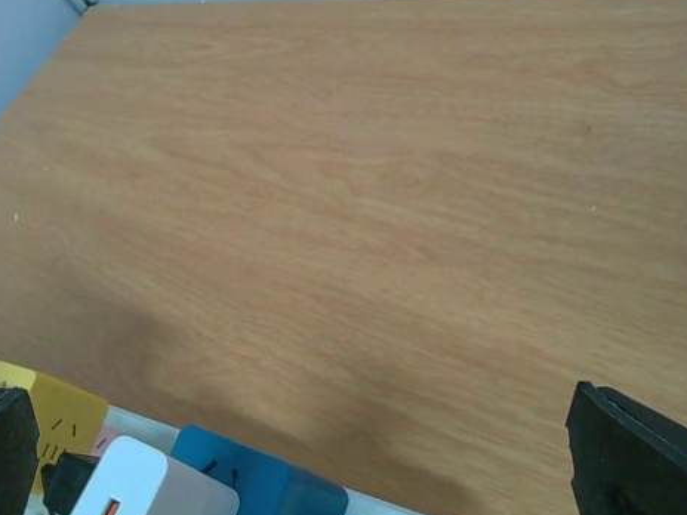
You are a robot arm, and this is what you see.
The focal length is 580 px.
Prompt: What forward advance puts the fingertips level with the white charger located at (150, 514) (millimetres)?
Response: 50 mm along the approach axis.

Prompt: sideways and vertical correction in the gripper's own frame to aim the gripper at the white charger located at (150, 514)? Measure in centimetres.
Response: It's 4.7 cm to the left and 9.2 cm down in the gripper's frame.

